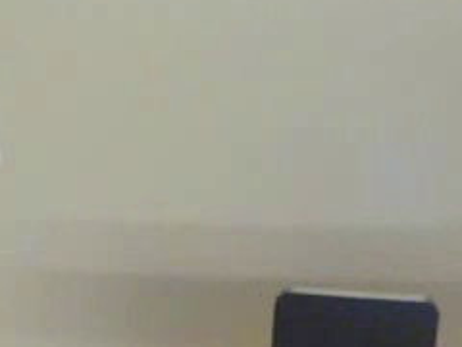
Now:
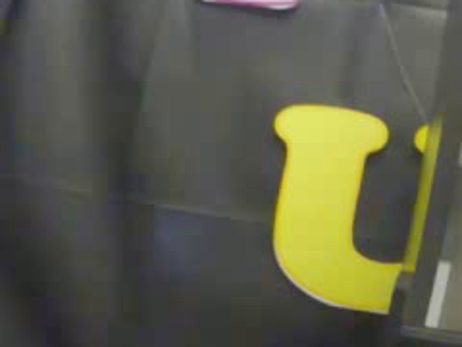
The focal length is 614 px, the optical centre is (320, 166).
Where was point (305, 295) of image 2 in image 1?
hidden
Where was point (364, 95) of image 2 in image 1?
hidden
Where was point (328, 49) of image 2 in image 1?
hidden
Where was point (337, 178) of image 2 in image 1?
hidden
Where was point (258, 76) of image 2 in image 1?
out of view
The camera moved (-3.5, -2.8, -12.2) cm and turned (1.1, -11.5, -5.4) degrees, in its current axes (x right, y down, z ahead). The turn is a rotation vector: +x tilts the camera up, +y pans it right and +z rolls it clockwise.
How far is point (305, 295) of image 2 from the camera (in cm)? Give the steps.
In image 1: hidden, so can't triangulate
Depth ≈ 83.9 cm
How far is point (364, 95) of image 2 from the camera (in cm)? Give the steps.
In image 1: hidden, so can't triangulate
Depth ≈ 85.9 cm
